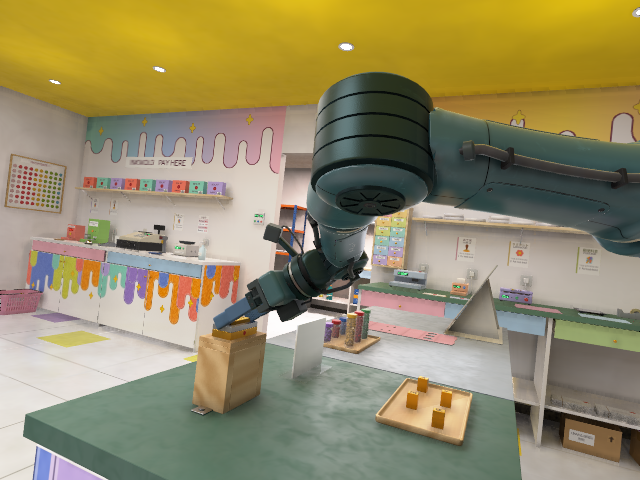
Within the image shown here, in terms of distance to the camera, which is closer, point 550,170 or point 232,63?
point 550,170

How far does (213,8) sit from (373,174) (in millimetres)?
2775

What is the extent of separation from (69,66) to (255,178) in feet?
6.549

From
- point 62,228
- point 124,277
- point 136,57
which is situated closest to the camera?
point 136,57

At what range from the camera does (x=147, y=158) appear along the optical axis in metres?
4.948

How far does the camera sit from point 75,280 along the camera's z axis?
447.6cm

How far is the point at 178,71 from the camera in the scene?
3.574m

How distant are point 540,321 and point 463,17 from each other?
6.339 ft

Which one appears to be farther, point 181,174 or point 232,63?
point 181,174

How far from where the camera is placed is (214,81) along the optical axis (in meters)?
3.716

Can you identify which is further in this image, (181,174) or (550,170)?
(181,174)

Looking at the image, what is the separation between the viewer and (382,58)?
115.35 inches

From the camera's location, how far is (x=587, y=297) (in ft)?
9.738

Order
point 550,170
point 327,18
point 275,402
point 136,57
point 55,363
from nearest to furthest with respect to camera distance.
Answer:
point 550,170, point 275,402, point 327,18, point 55,363, point 136,57

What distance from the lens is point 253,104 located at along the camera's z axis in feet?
13.891

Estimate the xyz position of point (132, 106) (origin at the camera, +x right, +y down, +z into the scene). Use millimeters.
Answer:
(-2250, -1602, 4769)

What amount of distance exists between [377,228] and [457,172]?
327.3 cm

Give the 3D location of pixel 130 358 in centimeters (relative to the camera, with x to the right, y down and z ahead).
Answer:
(-161.4, 100.9, 338.5)

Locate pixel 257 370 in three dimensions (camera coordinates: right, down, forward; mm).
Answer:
(-104, 218, 664)

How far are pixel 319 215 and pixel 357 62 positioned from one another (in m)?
3.001

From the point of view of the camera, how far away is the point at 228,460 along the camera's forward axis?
469 millimetres

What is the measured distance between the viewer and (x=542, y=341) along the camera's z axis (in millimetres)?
2751

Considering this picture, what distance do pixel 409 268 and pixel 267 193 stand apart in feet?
5.503
